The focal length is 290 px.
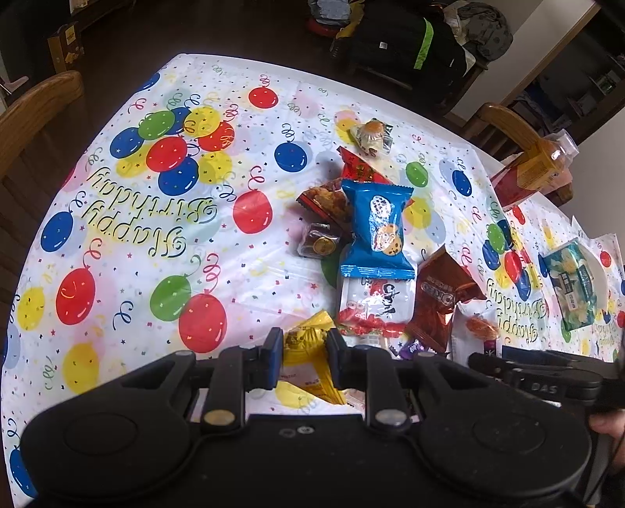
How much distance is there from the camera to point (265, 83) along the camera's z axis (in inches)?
13.97

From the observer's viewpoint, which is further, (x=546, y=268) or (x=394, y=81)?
(x=394, y=81)

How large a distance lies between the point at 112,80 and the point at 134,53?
31.7 cm

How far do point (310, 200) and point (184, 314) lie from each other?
0.15 meters

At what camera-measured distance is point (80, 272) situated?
0.681ft

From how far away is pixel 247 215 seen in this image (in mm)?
276

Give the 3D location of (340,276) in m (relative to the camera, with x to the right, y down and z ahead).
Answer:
(0.030, 0.009, 0.260)

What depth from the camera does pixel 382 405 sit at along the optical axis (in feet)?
0.21

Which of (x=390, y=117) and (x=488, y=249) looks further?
(x=390, y=117)

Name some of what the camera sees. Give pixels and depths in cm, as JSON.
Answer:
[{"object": "bench", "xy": [242, 281], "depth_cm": 25.3}, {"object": "red packet", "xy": [359, 167], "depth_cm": 27.5}, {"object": "yellow packet", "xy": [308, 351], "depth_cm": 14.8}]

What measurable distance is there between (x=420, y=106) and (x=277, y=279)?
1868 mm

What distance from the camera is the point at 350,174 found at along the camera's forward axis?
0.27 meters

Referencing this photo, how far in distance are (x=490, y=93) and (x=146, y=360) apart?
7.754ft

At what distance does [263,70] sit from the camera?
1.201 feet

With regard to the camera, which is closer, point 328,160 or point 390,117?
point 328,160

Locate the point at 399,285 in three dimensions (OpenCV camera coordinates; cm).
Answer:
(8.5, 1.7, 25.6)

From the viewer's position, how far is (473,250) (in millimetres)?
356

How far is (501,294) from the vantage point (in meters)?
0.35
